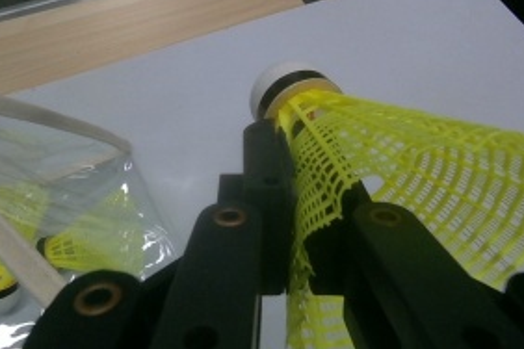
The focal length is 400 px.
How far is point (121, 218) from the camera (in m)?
0.319
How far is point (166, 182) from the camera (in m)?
0.347
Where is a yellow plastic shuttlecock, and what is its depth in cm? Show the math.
Position in the image: (99, 244)
Endpoints: (68, 270), (141, 224)
Apparent size = √((141 - 68)² + (270 - 224)²) = 86 px
True size ≈ 6.3 cm
Distance from the camera = focal length · true size / apparent size = 400 · 6.3 / 86 = 29.3 cm
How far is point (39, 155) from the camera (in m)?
0.333
